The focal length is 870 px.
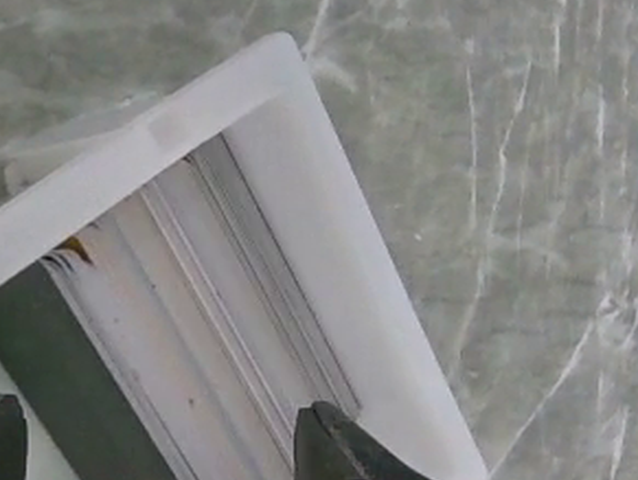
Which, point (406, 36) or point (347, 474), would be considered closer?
point (347, 474)

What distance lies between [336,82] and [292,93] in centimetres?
10.8

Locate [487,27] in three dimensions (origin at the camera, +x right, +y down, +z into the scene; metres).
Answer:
(0.059, -0.075, 0.327)

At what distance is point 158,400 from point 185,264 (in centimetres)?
3.1

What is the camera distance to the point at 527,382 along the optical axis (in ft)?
1.142

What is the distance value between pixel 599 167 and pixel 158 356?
242 mm

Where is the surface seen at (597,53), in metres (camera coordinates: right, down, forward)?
(0.108, -0.073, 0.365)

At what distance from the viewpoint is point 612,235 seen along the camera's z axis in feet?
1.237

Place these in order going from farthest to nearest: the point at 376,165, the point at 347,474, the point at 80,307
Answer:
1. the point at 376,165
2. the point at 80,307
3. the point at 347,474

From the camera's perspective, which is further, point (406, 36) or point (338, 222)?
point (406, 36)

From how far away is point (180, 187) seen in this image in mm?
189

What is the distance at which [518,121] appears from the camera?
33.9cm

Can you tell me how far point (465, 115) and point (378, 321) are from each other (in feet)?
0.442

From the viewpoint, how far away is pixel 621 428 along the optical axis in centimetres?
38.7

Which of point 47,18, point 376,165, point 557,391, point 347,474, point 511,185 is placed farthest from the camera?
point 557,391

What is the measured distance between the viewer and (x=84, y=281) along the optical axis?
174 millimetres

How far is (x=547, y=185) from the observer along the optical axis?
350 mm

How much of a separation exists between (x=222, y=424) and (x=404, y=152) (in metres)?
0.140

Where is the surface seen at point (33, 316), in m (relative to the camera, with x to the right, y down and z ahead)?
(-0.063, 0.017, 0.185)

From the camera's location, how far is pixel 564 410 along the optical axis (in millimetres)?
363

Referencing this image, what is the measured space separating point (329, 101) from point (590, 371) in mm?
171

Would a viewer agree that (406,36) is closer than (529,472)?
Yes

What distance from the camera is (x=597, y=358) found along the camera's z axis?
0.375 m
